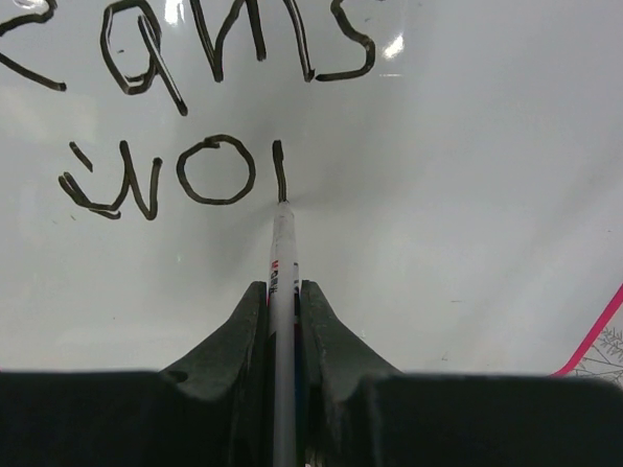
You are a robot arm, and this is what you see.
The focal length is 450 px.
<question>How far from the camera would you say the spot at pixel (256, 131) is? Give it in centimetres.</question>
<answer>approx. 16.5 centimetres</answer>
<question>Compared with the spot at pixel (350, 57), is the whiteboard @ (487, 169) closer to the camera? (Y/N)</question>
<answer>N</answer>
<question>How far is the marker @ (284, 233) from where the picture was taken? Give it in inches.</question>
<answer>approx. 6.5 inches</answer>
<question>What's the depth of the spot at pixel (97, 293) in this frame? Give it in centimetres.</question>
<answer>approx. 21.4 centimetres</answer>
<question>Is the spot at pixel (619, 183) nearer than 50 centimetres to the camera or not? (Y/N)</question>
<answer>Y</answer>
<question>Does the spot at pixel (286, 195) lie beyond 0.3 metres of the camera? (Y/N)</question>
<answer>N</answer>
